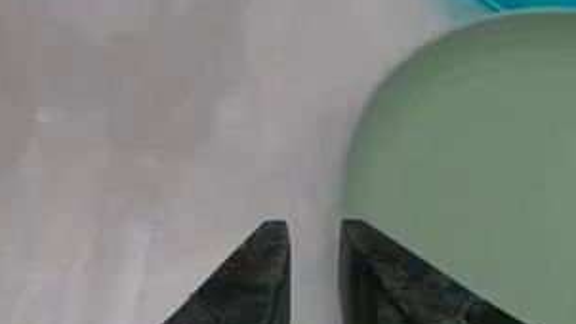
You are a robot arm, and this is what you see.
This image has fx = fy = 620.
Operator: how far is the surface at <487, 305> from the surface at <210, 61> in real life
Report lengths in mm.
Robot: roughly 226 mm
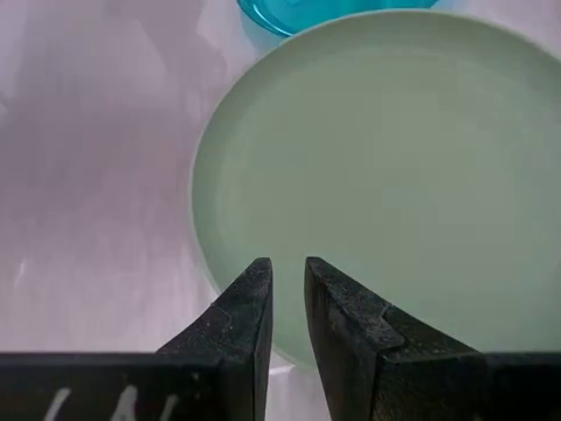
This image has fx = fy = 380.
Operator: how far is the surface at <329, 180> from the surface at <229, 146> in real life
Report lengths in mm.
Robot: roughly 62 mm
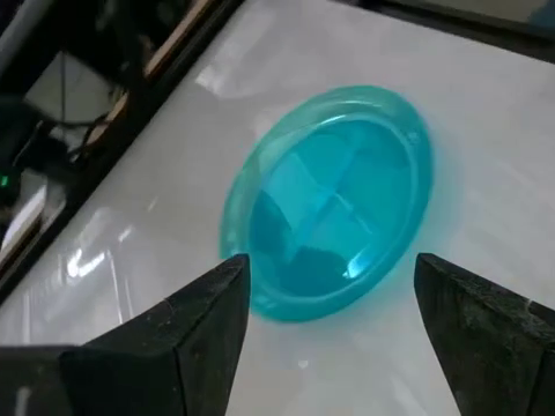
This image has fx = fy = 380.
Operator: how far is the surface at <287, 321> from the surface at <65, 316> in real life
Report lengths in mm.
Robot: roughly 318 mm
